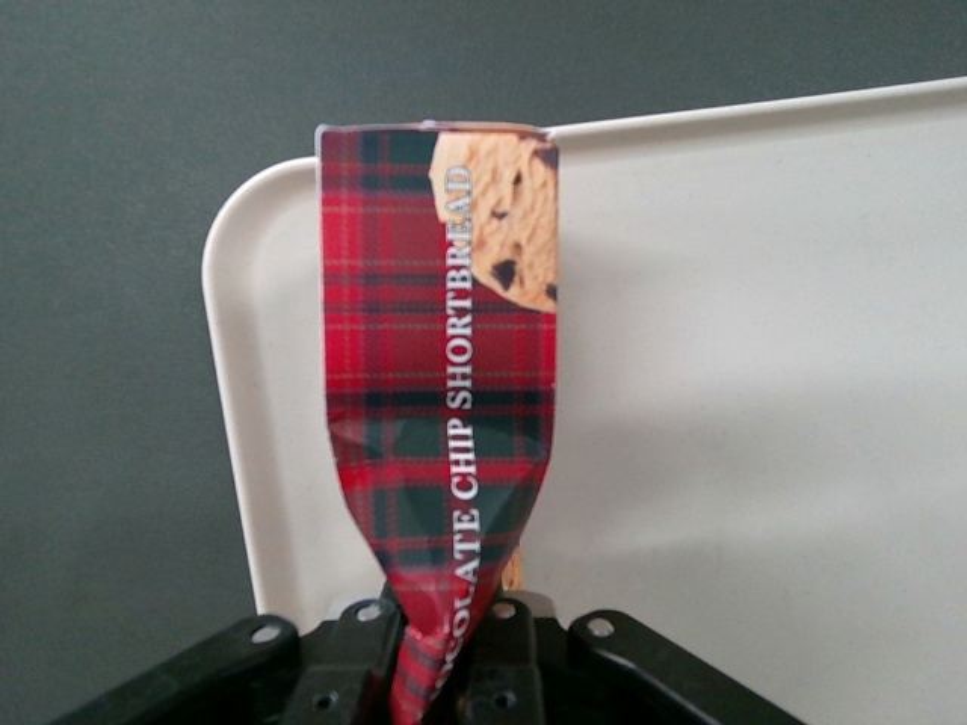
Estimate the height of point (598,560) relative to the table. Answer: 0.0 centimeters.
